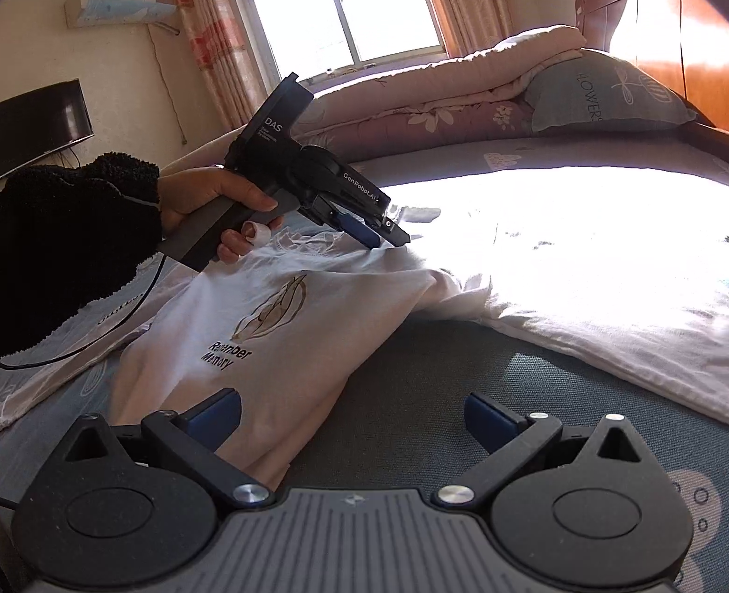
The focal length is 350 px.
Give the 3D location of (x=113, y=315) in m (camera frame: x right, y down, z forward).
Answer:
(-0.414, 0.026, 0.466)

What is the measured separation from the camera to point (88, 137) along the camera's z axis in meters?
1.357

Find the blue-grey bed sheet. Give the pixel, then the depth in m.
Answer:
(413, 412), 0.189 m

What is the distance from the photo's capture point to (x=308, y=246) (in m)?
0.434

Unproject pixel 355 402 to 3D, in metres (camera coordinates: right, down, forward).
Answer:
(-0.006, 0.065, 0.206)

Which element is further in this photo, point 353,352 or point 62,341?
point 62,341

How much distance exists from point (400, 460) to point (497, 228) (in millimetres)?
268

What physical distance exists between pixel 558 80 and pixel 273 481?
0.913 meters

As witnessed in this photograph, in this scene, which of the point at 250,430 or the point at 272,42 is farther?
the point at 272,42

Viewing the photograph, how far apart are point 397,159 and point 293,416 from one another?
75.2 cm

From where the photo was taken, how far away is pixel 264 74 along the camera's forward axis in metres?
2.227

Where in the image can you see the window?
(347,24)

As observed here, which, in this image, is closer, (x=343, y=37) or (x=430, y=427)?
(x=430, y=427)

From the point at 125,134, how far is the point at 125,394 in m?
2.324

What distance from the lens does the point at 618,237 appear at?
10.55 inches

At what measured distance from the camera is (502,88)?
0.753 m

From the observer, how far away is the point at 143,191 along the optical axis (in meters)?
0.217

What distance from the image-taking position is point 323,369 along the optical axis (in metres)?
0.182

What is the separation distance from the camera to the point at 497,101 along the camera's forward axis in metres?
0.763
